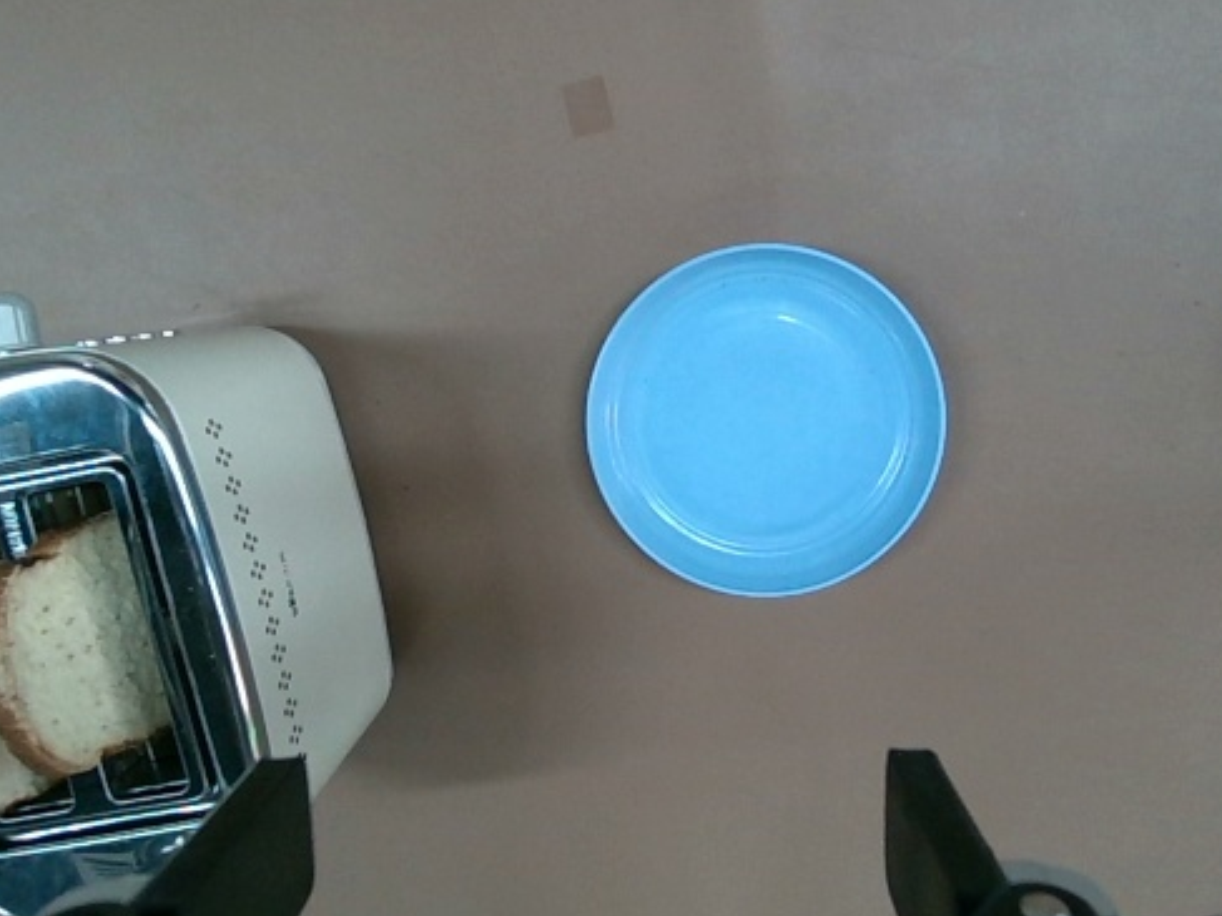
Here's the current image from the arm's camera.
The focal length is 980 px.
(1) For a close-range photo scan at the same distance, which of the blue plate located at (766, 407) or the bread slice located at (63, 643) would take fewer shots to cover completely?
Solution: the bread slice
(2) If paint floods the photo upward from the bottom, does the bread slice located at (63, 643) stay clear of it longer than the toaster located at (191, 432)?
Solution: no
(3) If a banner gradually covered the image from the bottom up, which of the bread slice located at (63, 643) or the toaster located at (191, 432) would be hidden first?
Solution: the bread slice
